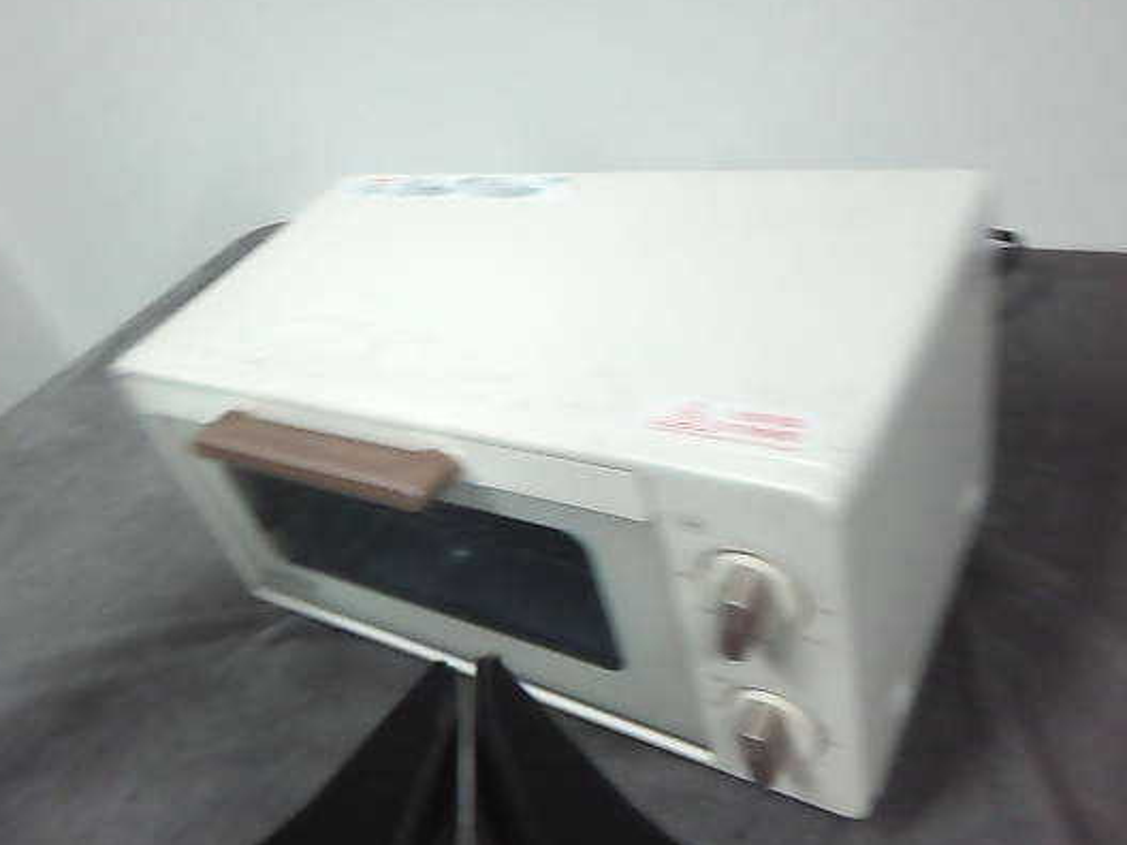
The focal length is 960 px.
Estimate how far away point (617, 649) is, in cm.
41.1
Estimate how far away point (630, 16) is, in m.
0.724
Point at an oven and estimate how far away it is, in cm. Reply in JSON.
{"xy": [590, 474], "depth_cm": 33.8}
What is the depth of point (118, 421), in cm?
87.0
